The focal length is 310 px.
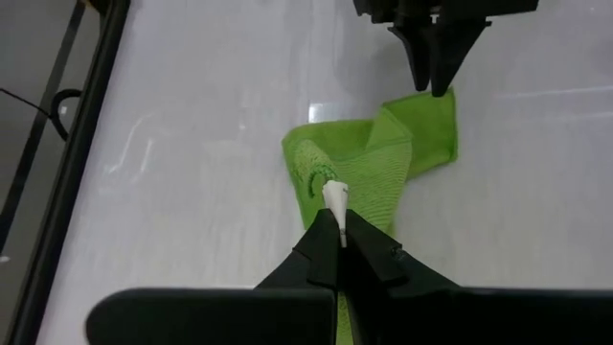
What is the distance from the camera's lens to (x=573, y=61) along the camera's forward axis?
359 millimetres

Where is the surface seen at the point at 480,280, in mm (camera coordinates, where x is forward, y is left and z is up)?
(302, -168, -102)

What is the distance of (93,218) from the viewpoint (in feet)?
1.36

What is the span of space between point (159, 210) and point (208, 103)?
0.535 ft

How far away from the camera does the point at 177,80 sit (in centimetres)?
46.6

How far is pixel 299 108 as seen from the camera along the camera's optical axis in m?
0.42

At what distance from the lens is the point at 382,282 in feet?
0.20

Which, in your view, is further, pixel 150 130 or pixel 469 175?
pixel 150 130

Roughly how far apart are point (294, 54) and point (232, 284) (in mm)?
322

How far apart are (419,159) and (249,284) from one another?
239mm

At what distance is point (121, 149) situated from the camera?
1.453ft

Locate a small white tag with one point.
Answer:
(334, 195)

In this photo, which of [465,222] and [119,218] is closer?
[465,222]

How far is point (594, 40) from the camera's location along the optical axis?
0.36 meters

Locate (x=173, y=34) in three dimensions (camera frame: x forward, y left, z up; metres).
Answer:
(0.495, 0.218, 0.228)

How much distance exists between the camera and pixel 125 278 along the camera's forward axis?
1.255 feet

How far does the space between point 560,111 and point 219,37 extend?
0.46 meters
